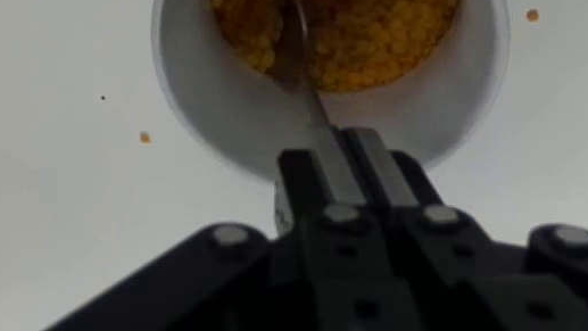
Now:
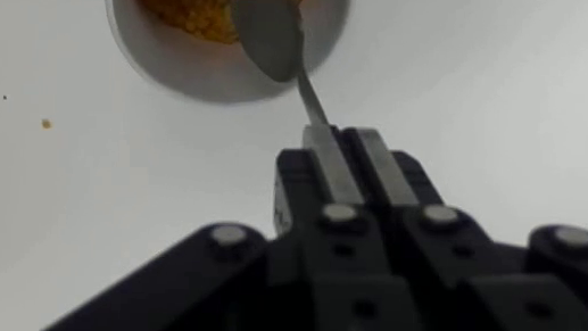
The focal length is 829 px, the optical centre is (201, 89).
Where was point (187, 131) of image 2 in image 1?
hidden
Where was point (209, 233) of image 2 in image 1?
on the gripper
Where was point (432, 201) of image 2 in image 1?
on the gripper
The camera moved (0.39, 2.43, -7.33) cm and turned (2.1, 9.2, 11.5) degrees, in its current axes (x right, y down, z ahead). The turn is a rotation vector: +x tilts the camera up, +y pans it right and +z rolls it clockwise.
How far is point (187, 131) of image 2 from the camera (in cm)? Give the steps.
Match in image 1: hidden, so can't triangulate
Depth by eye: about 41.6 cm
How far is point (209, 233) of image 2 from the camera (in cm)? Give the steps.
Match in image 1: it moves with the camera, so can't triangulate
Depth by eye: about 12.1 cm
